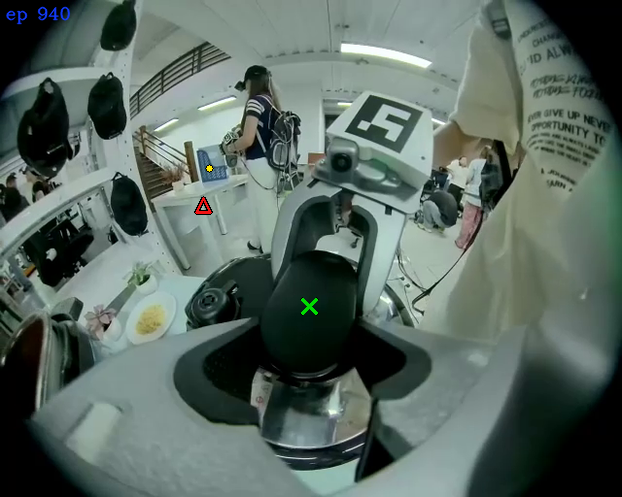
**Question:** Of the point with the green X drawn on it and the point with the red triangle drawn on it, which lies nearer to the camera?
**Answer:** point with the green X drawn on it

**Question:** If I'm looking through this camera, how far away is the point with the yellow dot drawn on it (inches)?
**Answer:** 43.7

